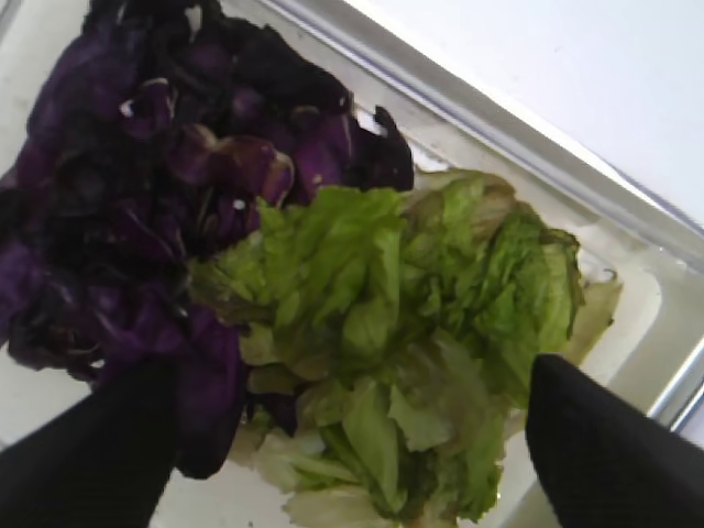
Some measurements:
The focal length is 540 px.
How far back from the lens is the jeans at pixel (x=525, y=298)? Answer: I can't find the jeans in this picture.
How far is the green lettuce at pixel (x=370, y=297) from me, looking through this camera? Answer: 14.2 cm
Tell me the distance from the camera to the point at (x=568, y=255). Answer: 15.9 cm
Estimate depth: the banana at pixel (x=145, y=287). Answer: I'd need a view that shows the banana, and this one doesn't.
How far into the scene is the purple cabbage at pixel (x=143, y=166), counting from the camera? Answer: 15.6 cm
